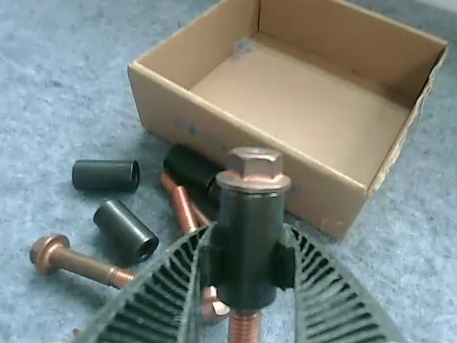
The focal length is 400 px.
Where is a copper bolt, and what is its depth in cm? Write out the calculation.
Location: (51, 254)
Edge pixels: (30, 250), (116, 266)
Span in pixels = sqrt((116 - 30)**2 + (266 - 250)**2) = 87 px
Physical span ~ 4.5 cm
Distance = focal length * physical span / span in pixels = 400 * 4.5 / 87 = 20.7 cm
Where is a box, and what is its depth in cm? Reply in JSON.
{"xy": [290, 69], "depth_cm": 32.1}
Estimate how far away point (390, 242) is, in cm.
23.4
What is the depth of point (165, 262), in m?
0.103
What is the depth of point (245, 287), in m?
0.113
